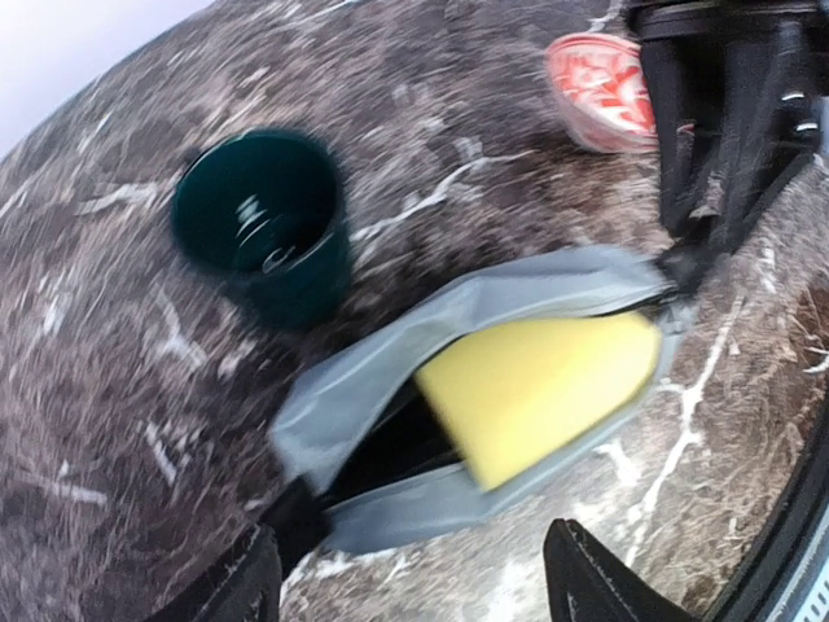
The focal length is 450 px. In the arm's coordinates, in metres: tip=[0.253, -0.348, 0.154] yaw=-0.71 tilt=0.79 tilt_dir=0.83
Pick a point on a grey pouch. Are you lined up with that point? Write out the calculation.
Grey pouch: at (343, 398)
Where the gripper would land if lowered vertically: (407, 522)
Offset right in the image ≈ -0.022 m
Offset up in the image ≈ 0.046 m
Image right, in the arm's axes = (cos(yaw), sin(yaw)) = (cos(-0.71), sin(-0.71)) = (0.758, -0.652)
Image up, in the arm's axes = (-sin(yaw), cos(yaw)) = (0.652, 0.758)
Move = offset right * image right + offset up * image up = -0.022 * (0.758, -0.652) + 0.046 * (0.652, 0.758) = (0.013, 0.049) m
Target = tip + move = (0.253, -0.348) + (0.013, 0.049) = (0.266, -0.299) m
Length of the move = sqrt(0.013^2 + 0.049^2) = 0.051 m
Lined up (within 0.02 m)? 0.051 >= 0.02, so no
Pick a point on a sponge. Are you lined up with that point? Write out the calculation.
Sponge: at (522, 388)
Where the gripper would land if lowered vertically: (407, 522)
Offset right in the image ≈ 0.043 m
Offset up in the image ≈ 0.049 m
Image right, in the arm's axes = (cos(yaw), sin(yaw)) = (cos(-0.71), sin(-0.71)) = (0.758, -0.652)
Image up, in the arm's axes = (-sin(yaw), cos(yaw)) = (0.652, 0.758)
Move = offset right * image right + offset up * image up = 0.043 * (0.758, -0.652) + 0.049 * (0.652, 0.758) = (0.065, 0.009) m
Target = tip + move = (0.253, -0.348) + (0.065, 0.009) = (0.318, -0.339) m
Length of the move = sqrt(0.065^2 + 0.009^2) = 0.066 m
Lined up (within 0.02 m)? 0.066 >= 0.02, so no
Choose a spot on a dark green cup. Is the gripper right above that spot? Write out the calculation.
Dark green cup: at (261, 201)
Where the gripper would land if lowered vertically: (407, 522)
Offset right in the image ≈ -0.082 m
Offset up in the image ≈ 0.168 m
Image right, in the arm's axes = (cos(yaw), sin(yaw)) = (cos(-0.71), sin(-0.71)) = (0.758, -0.652)
Image up, in the arm's axes = (-sin(yaw), cos(yaw)) = (0.652, 0.758)
Move = offset right * image right + offset up * image up = -0.082 * (0.758, -0.652) + 0.168 * (0.652, 0.758) = (0.047, 0.181) m
Target = tip + move = (0.253, -0.348) + (0.047, 0.181) = (0.300, -0.167) m
Length of the move = sqrt(0.047^2 + 0.181^2) = 0.187 m
Lined up (within 0.02 m)? 0.187 >= 0.02, so no
